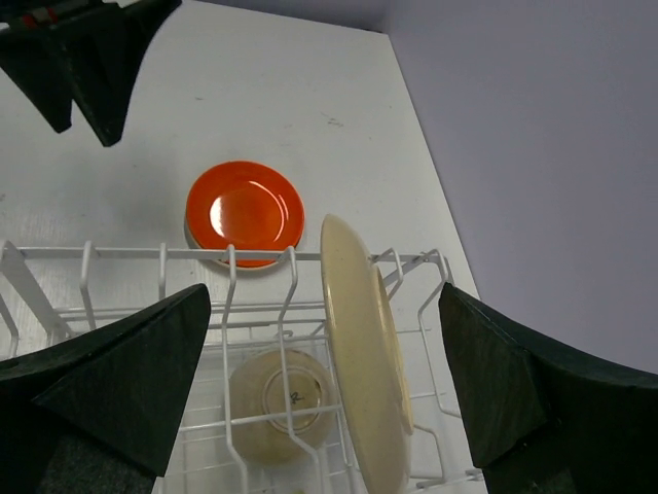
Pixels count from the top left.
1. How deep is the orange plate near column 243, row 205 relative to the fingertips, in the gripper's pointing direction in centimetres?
31 centimetres
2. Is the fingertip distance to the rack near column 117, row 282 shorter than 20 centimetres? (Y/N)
N
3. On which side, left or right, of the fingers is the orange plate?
Left
